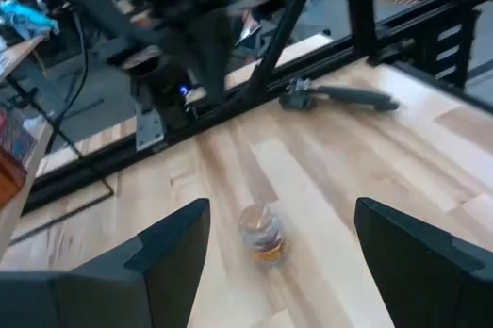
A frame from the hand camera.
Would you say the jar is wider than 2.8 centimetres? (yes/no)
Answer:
yes
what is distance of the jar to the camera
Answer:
28.0 centimetres
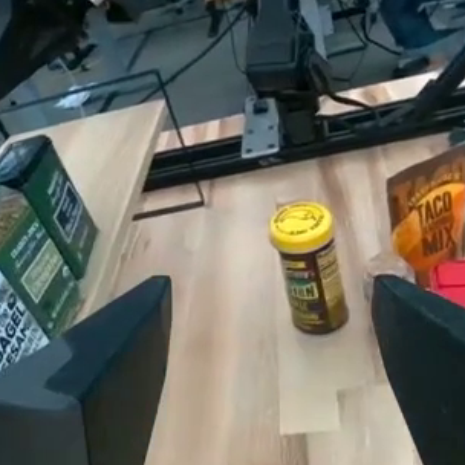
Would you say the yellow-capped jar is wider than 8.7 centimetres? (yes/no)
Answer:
no
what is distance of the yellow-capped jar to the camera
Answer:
36.9 centimetres
